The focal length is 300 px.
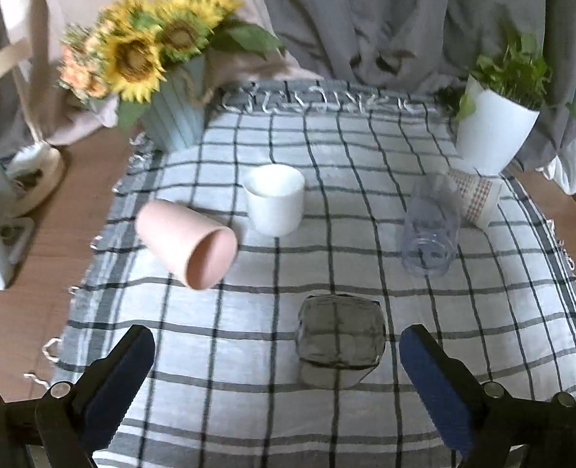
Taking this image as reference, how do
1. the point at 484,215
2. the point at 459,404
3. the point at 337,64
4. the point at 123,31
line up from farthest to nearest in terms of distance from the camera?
1. the point at 337,64
2. the point at 484,215
3. the point at 123,31
4. the point at 459,404

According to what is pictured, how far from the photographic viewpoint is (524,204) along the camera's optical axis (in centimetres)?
39.4

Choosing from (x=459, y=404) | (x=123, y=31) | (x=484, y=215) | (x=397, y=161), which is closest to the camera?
(x=459, y=404)

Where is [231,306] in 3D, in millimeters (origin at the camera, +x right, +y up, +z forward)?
(-58, -75, 297)

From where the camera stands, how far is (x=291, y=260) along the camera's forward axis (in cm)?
33.3

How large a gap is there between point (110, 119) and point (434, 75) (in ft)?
2.317

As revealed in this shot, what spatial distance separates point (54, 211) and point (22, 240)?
78 mm

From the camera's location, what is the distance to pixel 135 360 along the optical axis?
0.085 meters

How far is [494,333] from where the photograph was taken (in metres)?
0.268

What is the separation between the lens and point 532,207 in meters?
0.387

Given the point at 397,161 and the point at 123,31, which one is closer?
the point at 123,31

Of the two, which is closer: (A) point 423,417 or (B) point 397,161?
(A) point 423,417

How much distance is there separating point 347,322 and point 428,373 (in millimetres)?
117

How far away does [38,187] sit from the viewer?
0.391 m

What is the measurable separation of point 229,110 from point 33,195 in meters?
0.408

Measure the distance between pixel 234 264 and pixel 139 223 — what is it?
0.387 ft

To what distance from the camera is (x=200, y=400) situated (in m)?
0.236

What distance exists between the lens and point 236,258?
1.099ft

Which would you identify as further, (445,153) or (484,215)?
(445,153)

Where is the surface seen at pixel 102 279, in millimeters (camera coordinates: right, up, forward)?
(-225, -55, 311)

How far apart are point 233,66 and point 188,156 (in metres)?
0.202

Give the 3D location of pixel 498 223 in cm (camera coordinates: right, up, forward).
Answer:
(32.0, 1.9, 37.1)

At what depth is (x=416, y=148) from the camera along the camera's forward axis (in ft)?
1.562
